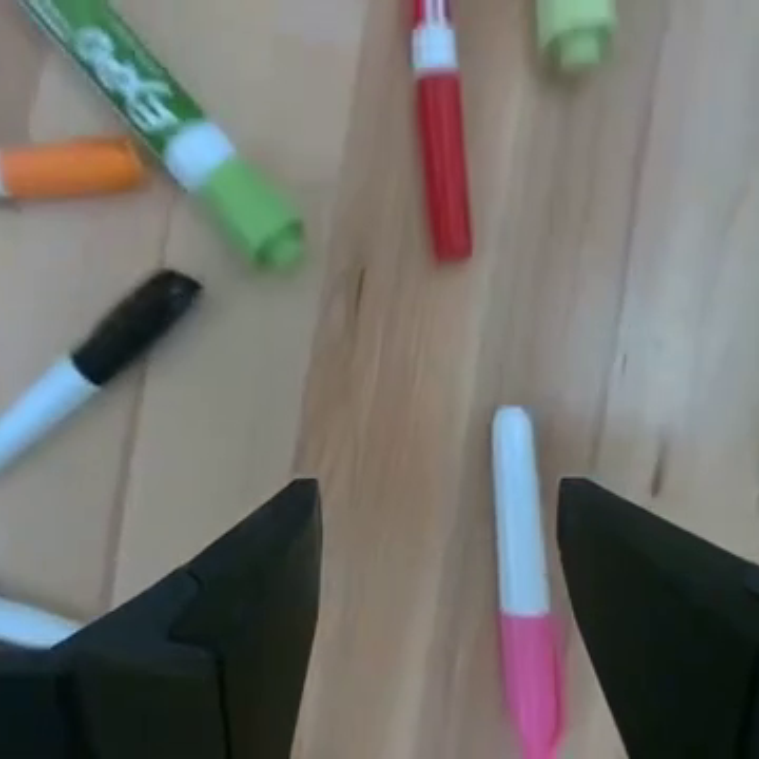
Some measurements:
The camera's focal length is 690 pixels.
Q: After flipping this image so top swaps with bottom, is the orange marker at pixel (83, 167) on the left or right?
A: left
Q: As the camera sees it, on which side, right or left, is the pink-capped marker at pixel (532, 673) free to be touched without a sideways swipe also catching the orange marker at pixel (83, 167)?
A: right
